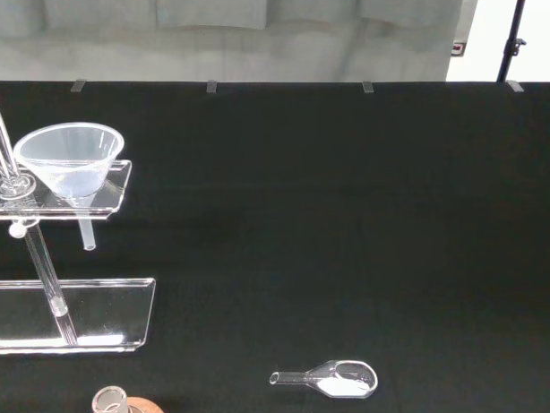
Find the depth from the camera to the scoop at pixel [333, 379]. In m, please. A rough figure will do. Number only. 0.56
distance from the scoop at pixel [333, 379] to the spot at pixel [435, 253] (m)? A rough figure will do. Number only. 0.24
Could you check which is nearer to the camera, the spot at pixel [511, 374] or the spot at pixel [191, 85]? spot at pixel [511, 374]
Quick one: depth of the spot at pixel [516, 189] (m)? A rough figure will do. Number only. 0.82
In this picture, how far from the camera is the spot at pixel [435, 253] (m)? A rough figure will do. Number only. 0.71
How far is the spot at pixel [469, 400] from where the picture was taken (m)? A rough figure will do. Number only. 0.55
